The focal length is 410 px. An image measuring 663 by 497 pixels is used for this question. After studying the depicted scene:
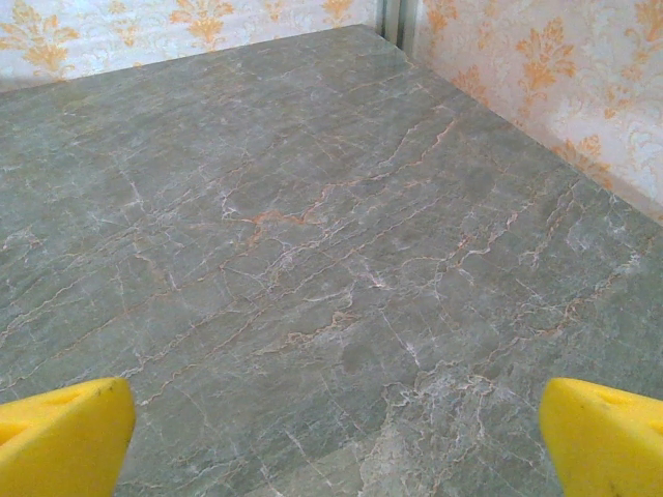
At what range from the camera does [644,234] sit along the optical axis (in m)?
0.229

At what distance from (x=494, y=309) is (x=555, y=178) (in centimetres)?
12.2

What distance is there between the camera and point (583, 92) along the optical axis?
0.976 ft

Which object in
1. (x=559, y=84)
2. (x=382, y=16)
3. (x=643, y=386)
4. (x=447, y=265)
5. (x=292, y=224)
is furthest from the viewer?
(x=382, y=16)

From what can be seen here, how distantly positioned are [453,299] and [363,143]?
0.472 ft

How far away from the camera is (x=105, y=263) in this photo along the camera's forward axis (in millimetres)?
219

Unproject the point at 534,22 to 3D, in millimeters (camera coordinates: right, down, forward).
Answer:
(157, -177, 318)

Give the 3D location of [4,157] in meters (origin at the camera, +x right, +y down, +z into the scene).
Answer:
(-0.237, -0.063, 0.288)

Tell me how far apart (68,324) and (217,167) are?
0.133m

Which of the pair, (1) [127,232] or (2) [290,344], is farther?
(1) [127,232]

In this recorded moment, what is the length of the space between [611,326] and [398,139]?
180mm

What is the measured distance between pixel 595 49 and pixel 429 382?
26.5 cm

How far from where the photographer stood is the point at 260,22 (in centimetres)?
41.7

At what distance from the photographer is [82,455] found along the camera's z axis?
0.077m

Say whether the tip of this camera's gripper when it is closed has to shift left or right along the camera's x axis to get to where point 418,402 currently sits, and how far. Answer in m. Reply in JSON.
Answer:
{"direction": "right", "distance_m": 0.033}

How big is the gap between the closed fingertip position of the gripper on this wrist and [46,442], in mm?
56

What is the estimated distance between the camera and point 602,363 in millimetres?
176

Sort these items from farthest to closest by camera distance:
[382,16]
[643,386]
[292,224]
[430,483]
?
[382,16] > [292,224] > [643,386] > [430,483]

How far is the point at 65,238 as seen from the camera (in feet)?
0.762

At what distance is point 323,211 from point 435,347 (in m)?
0.105

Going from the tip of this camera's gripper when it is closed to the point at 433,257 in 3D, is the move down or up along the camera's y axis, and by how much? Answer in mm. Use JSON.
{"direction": "up", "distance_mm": 29}

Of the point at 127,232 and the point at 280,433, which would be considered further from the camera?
the point at 127,232

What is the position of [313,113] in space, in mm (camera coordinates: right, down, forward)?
(-18, -106, 325)

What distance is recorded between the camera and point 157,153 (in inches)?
11.39

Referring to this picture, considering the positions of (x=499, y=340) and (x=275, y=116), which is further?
(x=275, y=116)

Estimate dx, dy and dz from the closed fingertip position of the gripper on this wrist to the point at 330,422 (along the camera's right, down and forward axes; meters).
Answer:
(-0.002, 0.036, 0.067)

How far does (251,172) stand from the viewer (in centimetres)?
27.3
